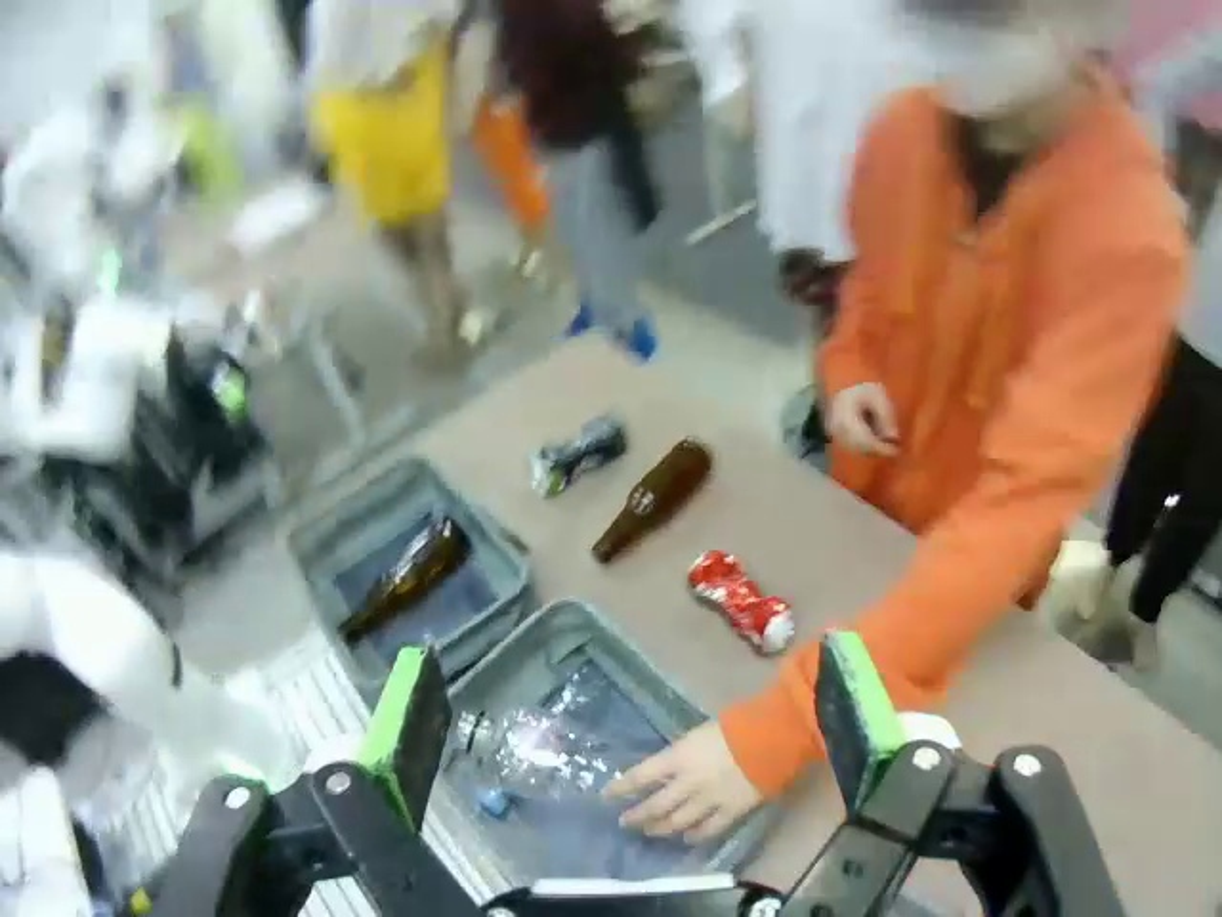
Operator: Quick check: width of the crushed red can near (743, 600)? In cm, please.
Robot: 4.7
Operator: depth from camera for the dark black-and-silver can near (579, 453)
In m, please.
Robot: 0.887
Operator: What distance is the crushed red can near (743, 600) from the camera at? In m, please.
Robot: 0.695
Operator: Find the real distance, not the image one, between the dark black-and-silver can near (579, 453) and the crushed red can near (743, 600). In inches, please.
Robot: 12.0
